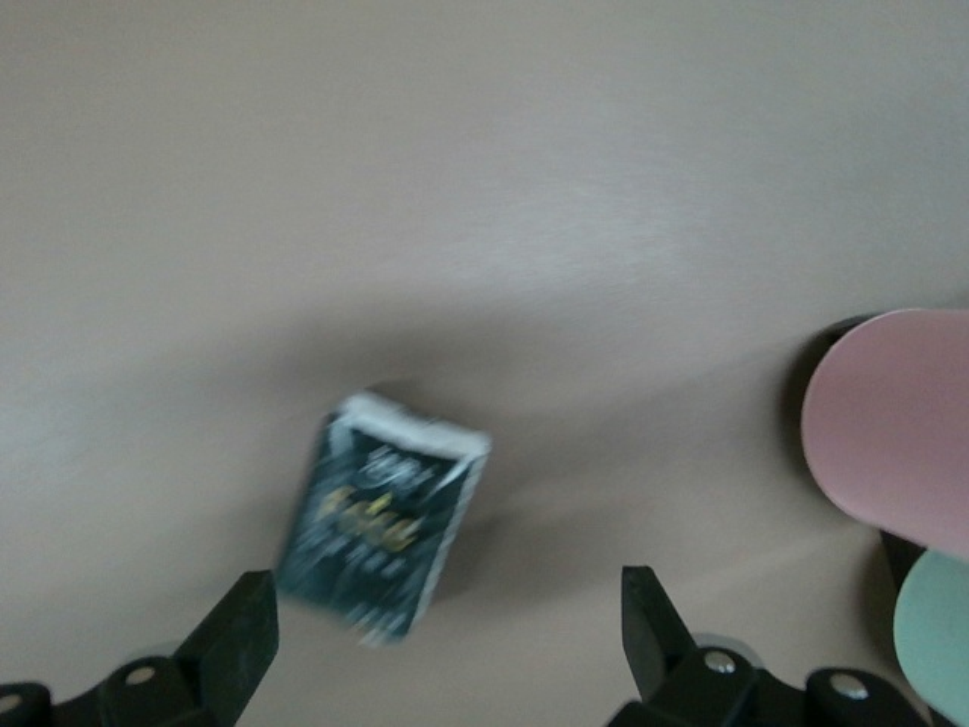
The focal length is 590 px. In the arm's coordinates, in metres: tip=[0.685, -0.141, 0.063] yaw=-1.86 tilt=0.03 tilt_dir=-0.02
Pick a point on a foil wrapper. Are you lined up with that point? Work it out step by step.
Foil wrapper: at (385, 517)
Going straight down, the gripper lands at: (457, 527)
Error right in the image ≈ -0.025 m
Error up in the image ≈ 0.005 m
Image right, in the arm's axes = (cos(yaw), sin(yaw)) = (cos(-1.86), sin(-1.86)) = (-0.285, -0.958)
Image up, in the arm's axes = (-sin(yaw), cos(yaw)) = (0.958, -0.285)
Move = error right × image right + error up × image up = -0.025 × (-0.285, -0.958) + 0.005 × (0.958, -0.285) = (0.012, 0.023) m
Goal = tip + move = (0.685, -0.141) + (0.012, 0.023) = (0.697, -0.118) m
Distance to move = √(0.012² + 0.023²) = 0.026 m
Lined up (within 0.02 m)? 0.026 ≥ 0.02, so no
